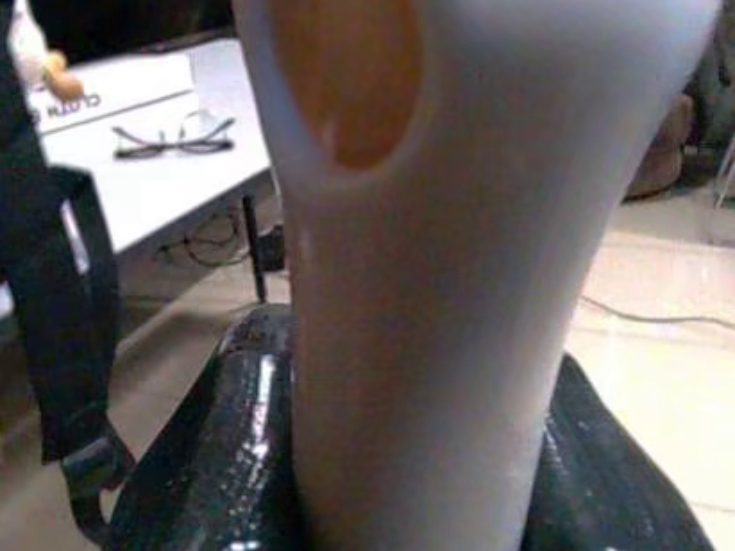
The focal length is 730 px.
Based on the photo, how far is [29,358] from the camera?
348 mm

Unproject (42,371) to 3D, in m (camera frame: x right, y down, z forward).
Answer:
(-0.162, 0.048, 0.353)

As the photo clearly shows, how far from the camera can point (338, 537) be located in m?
0.060

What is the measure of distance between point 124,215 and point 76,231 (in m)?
0.084

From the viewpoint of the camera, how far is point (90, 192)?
1.519 feet

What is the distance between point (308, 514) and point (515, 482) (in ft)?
0.057

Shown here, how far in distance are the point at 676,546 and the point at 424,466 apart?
0.067 ft

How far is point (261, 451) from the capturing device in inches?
2.40

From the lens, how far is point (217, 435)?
0.062m

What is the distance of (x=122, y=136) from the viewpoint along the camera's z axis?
0.755 m

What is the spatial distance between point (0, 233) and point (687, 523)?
323 mm

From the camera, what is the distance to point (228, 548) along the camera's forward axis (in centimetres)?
5.4

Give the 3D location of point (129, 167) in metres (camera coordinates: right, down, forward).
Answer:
(-0.221, -0.101, 0.661)

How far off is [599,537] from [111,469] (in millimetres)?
388

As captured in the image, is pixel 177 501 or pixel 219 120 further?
pixel 219 120

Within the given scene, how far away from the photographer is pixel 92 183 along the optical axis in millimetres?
464

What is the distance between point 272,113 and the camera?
0.193 feet

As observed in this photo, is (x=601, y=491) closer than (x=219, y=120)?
Yes

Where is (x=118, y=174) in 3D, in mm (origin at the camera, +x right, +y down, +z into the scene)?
(-226, -92, 646)

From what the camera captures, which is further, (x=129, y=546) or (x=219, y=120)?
(x=219, y=120)

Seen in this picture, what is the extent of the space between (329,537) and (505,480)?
1.5cm
